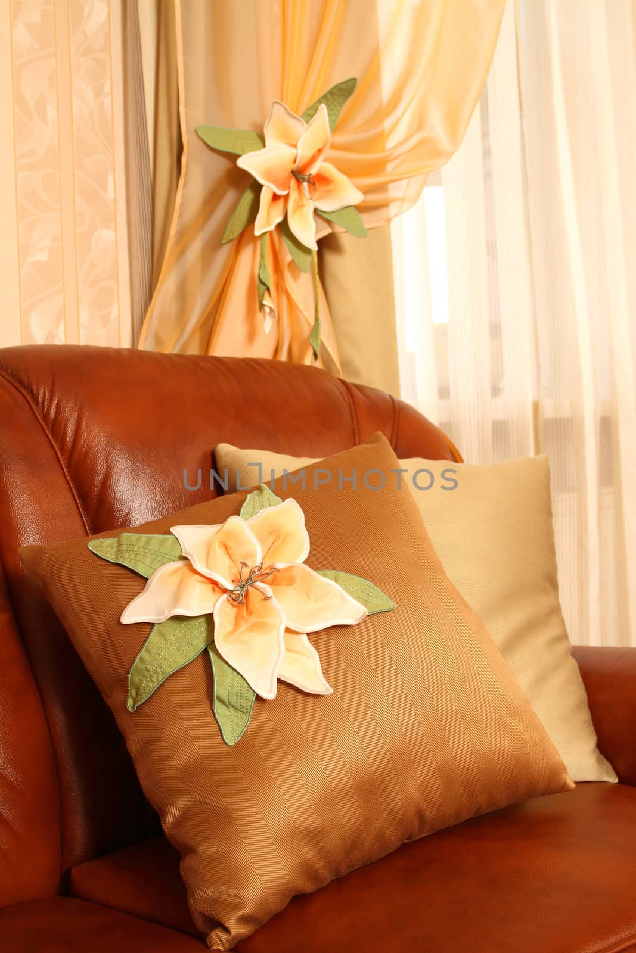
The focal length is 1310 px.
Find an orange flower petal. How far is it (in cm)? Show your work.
Location: (252, 638)
Opposite edges: (248, 588), (264, 698)
Size in pixels = √((264 − 248)² + (698 − 588)²) = 111 px
Actual size ≈ 9.5 cm
Depth = focal length × actual size ÷ size in pixels = 1310 × 9.5 ÷ 111 = 112.1 cm
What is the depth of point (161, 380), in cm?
145.7
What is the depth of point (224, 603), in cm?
113.4
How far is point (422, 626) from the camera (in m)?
1.187
